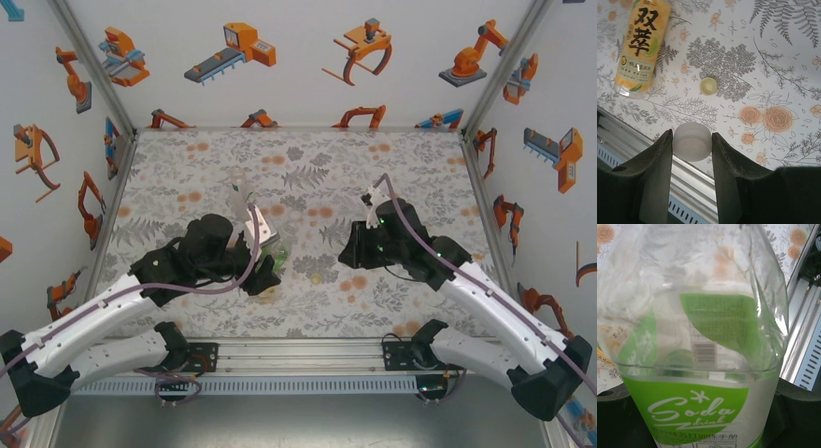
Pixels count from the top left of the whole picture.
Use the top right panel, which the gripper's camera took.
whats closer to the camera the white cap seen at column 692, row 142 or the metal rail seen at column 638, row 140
the white cap
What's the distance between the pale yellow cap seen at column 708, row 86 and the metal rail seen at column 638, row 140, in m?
approx 0.207 m
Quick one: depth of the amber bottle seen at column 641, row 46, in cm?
It's 29.3 cm away.
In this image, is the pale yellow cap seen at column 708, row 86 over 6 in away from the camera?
Yes.
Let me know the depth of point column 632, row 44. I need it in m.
Point column 632, row 44 sits about 0.292 m away.
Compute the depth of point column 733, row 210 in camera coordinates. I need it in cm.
7.0 cm from the camera.
